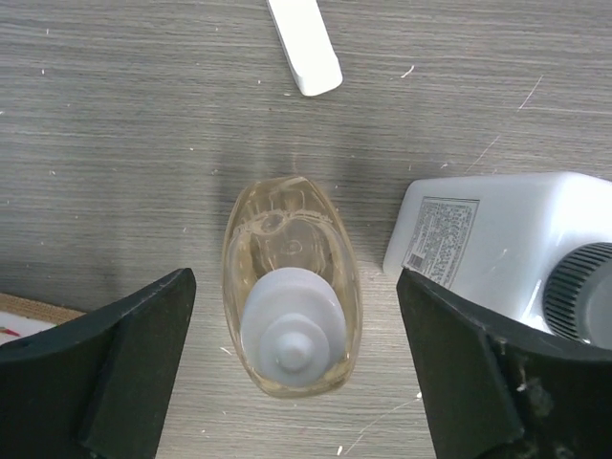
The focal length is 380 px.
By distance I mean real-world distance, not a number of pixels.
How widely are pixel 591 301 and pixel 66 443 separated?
0.433ft

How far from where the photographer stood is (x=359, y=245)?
0.923 ft

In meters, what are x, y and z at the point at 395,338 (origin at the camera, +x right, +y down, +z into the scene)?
(0.073, 0.082, 0.291)

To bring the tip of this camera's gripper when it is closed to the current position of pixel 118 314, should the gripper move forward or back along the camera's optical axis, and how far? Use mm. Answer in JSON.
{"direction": "back", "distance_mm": 52}

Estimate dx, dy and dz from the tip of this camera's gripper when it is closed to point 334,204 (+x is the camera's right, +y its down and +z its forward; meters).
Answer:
(0.027, -0.039, 0.127)

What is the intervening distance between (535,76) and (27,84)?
0.363m

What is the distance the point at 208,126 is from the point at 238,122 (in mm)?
21

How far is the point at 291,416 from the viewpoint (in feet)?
0.973

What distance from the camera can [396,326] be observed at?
0.290 metres

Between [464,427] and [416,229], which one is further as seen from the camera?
[416,229]

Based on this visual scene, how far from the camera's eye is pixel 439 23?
26.3 cm

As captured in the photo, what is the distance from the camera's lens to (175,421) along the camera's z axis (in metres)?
0.295

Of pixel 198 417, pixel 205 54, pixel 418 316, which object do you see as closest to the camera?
pixel 418 316

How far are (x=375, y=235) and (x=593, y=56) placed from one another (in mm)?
202

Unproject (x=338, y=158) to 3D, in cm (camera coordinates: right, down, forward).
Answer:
(2.7, -5.5, 27.3)

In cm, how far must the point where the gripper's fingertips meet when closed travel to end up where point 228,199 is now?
14.2

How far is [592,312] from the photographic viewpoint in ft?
0.338

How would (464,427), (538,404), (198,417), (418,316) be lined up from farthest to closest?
(198,417) > (418,316) > (464,427) > (538,404)

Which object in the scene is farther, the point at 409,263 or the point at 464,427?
the point at 409,263

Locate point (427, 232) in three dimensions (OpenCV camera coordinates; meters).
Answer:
(0.072, 0.000, 0.212)

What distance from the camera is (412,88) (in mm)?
268

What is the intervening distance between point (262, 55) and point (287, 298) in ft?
0.715

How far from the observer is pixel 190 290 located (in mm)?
149

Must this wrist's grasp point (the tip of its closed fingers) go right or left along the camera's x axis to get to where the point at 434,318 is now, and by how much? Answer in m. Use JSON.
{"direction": "right", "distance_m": 0.041}

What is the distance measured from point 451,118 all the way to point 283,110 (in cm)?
12.2

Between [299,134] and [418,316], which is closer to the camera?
[418,316]

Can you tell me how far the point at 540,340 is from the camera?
78 mm
